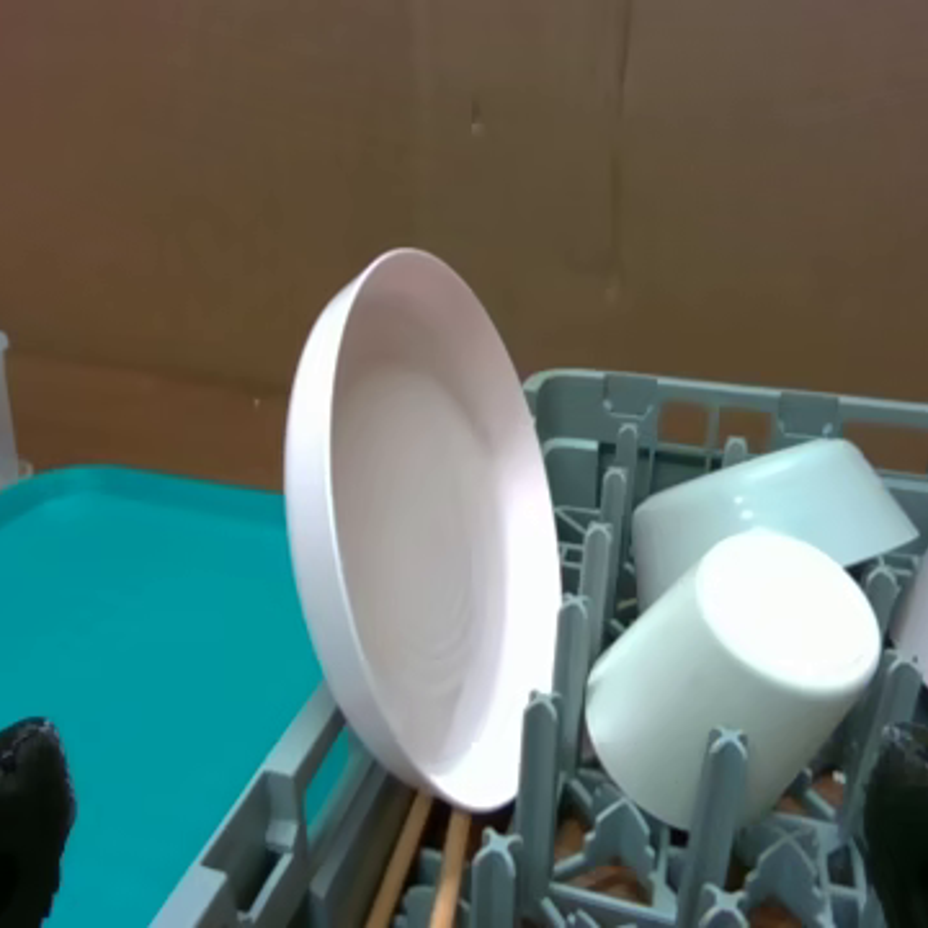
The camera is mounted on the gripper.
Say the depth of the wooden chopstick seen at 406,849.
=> Approx. 10.5 inches.
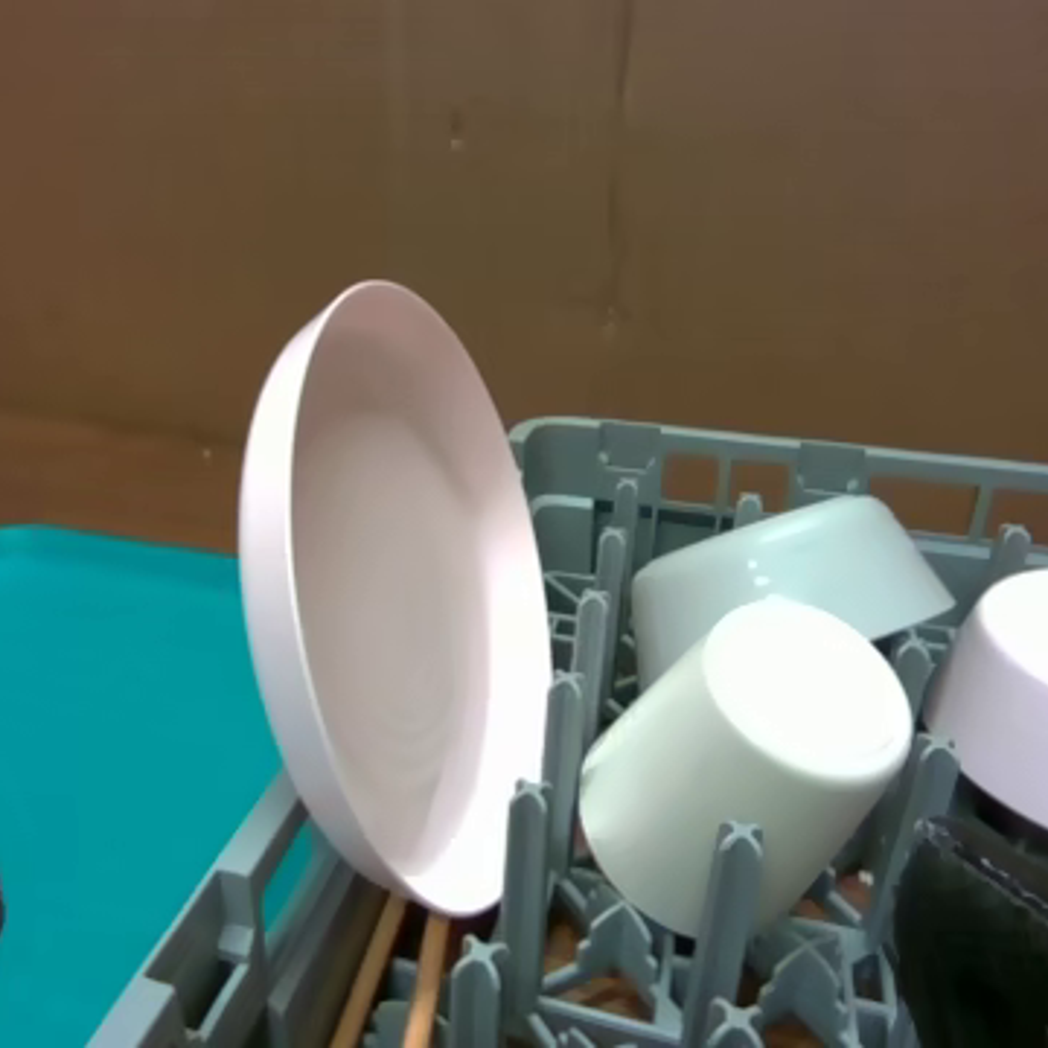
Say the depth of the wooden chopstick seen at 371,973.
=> Approx. 10.4 inches.
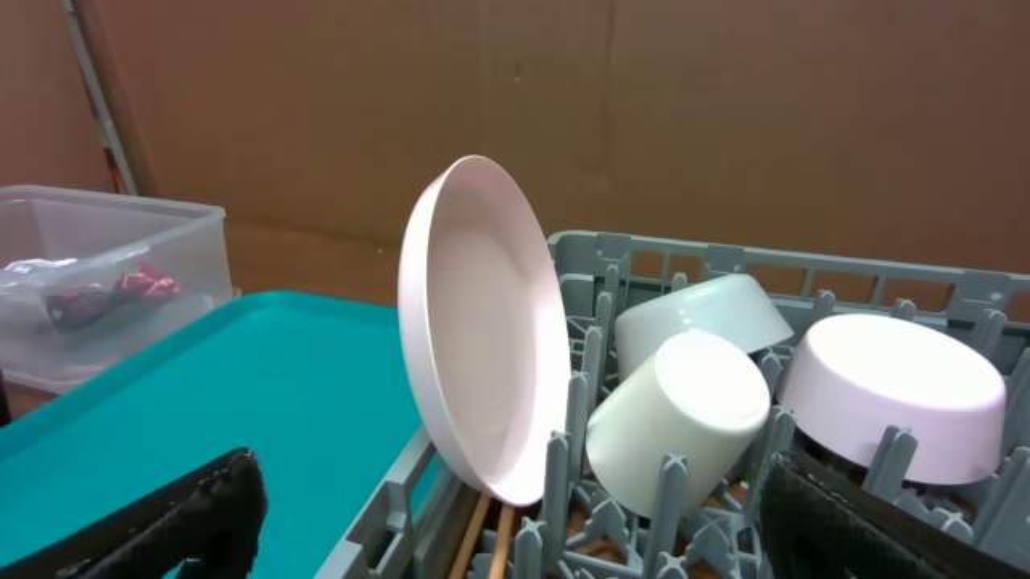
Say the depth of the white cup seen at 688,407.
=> Approx. 9.0 inches.
